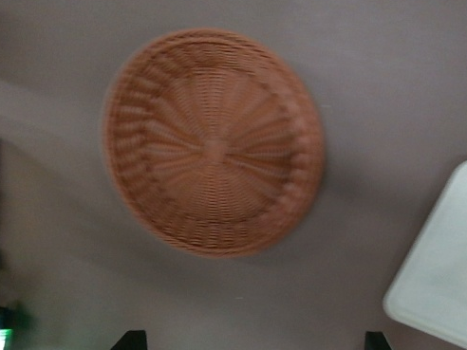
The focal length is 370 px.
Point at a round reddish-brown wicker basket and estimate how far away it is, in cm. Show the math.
Pixel: (214, 144)
Edge pixels: (214, 29), (214, 256)
Apparent size = 256 - 29 = 227 px
Physical size ≈ 28.9 cm
Depth = focal length · physical size / apparent size = 370 · 28.9 / 227 = 47.1 cm
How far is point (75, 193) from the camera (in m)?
0.590
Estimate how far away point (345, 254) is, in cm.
55.0
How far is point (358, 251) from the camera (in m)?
0.545
